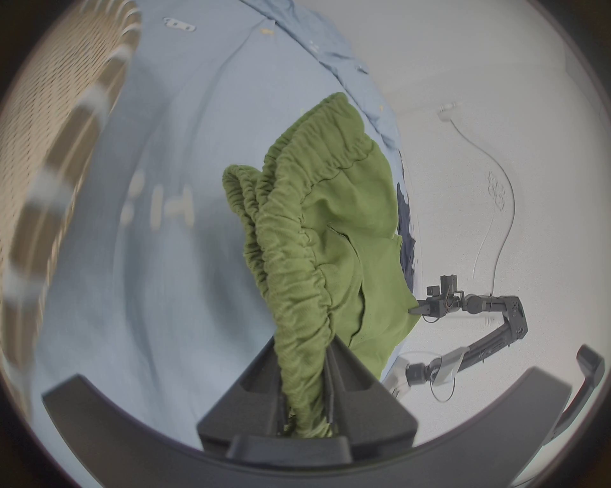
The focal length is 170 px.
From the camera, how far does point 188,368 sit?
8.2 cm

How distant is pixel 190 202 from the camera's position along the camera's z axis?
9.8cm

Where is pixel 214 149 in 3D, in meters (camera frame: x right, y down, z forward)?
(-0.073, -0.077, 0.112)

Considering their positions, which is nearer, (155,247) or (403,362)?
(155,247)

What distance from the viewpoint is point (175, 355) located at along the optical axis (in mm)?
78

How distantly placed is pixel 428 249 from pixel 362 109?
2.615ft

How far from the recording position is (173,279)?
0.086 metres

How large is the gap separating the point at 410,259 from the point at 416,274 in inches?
12.42

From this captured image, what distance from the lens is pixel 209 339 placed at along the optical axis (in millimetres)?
97

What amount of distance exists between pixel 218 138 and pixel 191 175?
44 mm

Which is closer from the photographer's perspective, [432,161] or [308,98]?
[308,98]

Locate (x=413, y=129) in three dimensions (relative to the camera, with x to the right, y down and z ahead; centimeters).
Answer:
(77.1, -81.8, 88.7)

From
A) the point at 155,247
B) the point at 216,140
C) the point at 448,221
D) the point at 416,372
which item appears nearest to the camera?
the point at 155,247

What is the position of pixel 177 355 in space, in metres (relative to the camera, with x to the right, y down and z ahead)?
(-0.084, 0.073, 0.079)

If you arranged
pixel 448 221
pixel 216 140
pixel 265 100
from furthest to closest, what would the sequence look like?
pixel 448 221 > pixel 265 100 > pixel 216 140

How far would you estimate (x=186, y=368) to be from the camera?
0.263 ft

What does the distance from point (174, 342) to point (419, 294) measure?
1072mm

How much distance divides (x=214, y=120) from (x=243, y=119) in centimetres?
3.4

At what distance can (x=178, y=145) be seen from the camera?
89mm

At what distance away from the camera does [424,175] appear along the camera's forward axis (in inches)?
33.51

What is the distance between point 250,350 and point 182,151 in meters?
0.164

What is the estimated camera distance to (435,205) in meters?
0.801

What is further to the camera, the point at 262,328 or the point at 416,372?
the point at 416,372
